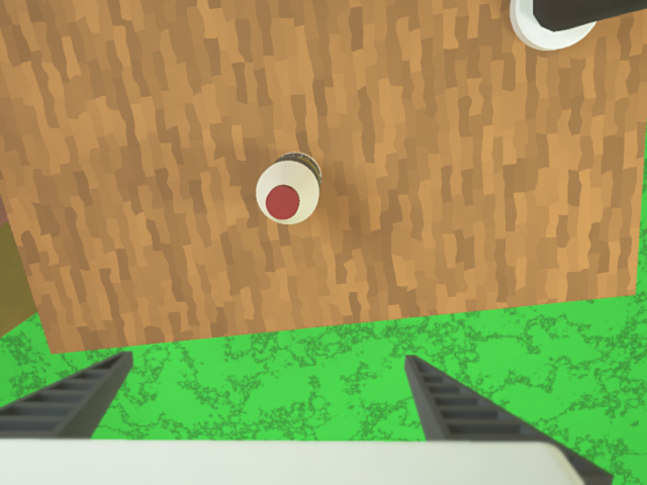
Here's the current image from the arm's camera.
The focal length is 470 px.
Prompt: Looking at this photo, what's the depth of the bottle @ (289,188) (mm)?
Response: 419mm

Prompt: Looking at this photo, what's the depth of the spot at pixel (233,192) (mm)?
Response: 575mm

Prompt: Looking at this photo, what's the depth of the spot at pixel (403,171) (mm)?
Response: 562mm

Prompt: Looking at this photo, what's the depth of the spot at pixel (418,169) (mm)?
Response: 561mm

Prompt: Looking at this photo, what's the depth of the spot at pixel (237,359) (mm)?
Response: 1416mm

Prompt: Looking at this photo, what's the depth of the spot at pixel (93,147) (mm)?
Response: 563mm

